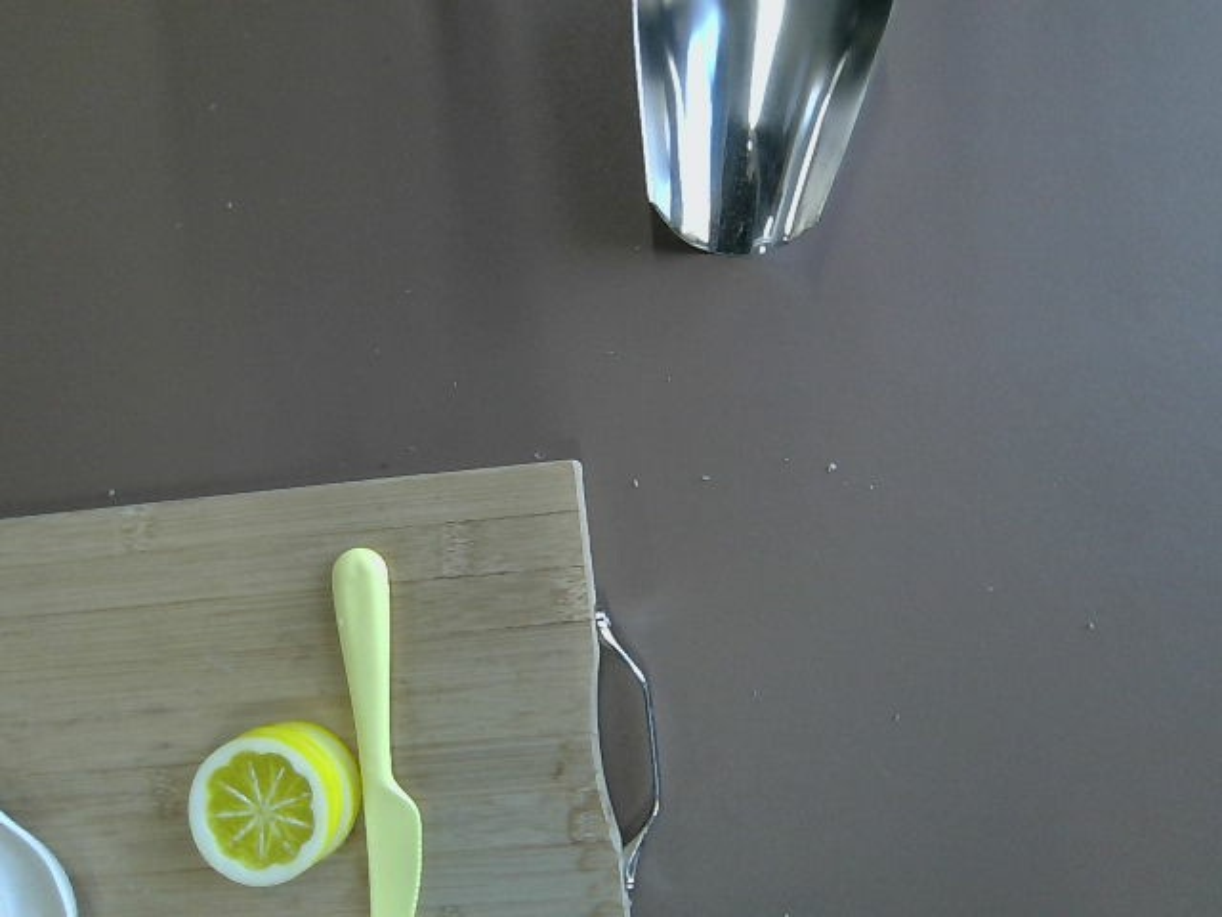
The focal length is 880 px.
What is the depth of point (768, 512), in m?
0.37
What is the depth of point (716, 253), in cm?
36.2
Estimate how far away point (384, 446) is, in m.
0.38
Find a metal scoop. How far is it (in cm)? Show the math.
Position in the image: (749, 85)
Edge pixels: (642, 127), (850, 127)
Size in pixels = 850 - 642 = 208 px
Physical size: about 8.0 cm
Distance from the camera = focal length * physical size / size in pixels = 880 * 8.0 / 208 = 33.8 cm
